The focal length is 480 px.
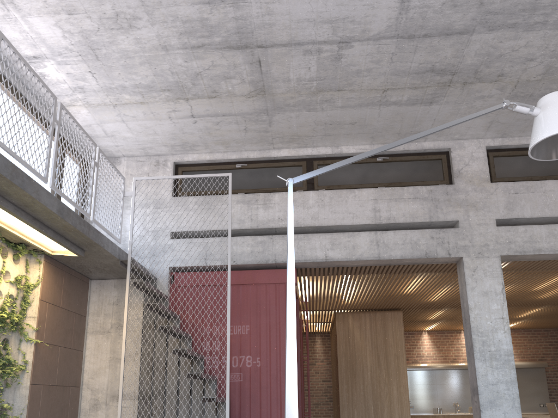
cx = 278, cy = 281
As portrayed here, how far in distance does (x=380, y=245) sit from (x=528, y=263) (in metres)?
2.33

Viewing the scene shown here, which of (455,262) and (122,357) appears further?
(455,262)

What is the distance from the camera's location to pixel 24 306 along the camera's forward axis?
5.74m

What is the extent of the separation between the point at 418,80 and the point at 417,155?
161 centimetres

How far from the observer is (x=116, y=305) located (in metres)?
7.09

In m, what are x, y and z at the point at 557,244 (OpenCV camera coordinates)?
(3.98, -0.53, 6.83)

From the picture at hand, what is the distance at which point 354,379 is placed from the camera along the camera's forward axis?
10376mm

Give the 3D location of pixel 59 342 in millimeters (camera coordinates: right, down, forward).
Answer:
(-2858, 796, 6211)

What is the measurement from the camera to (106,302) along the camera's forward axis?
711 cm

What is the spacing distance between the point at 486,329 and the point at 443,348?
317 inches

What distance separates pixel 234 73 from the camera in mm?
5783

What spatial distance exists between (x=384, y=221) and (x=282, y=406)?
3082 millimetres

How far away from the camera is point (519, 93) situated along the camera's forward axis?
20.5 ft

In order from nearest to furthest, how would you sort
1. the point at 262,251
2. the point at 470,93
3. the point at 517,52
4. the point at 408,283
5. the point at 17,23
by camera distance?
the point at 17,23 < the point at 517,52 < the point at 470,93 < the point at 262,251 < the point at 408,283

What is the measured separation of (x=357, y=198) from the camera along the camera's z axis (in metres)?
7.22

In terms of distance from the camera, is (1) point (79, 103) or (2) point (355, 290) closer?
(1) point (79, 103)

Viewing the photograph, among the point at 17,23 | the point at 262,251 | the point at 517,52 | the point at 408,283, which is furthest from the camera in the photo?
the point at 408,283

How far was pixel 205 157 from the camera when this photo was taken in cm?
758

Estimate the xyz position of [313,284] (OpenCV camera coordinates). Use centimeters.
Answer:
(60, 7, 843)

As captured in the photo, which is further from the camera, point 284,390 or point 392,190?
point 392,190

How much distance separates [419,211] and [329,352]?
8069 mm

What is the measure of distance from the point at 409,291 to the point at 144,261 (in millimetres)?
4930

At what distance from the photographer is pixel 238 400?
675 centimetres
